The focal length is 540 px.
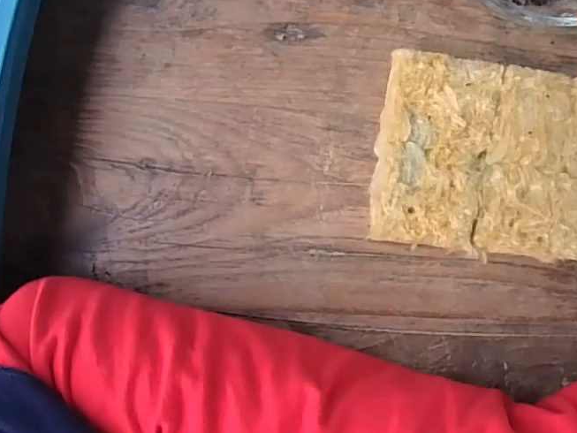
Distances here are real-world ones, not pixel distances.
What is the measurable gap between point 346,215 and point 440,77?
67 mm

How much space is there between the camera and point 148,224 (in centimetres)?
22.8

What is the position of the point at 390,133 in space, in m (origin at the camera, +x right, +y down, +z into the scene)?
(0.038, -0.031, 0.198)

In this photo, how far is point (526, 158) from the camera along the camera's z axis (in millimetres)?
192

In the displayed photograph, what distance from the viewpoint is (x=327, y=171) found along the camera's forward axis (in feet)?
0.72

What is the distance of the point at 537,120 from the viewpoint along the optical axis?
19.1cm

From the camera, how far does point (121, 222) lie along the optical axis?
0.755 feet

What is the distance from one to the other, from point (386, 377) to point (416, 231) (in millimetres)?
55

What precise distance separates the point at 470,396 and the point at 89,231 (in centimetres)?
17.2

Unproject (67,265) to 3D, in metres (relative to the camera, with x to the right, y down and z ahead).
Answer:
(-0.102, 0.023, 0.233)

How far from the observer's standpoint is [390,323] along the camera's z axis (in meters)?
0.22

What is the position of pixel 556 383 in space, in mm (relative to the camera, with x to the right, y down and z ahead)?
(115, 77, 211)

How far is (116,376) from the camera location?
0.17 metres

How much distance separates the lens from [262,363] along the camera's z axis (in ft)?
0.58

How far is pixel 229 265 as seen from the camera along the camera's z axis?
225mm
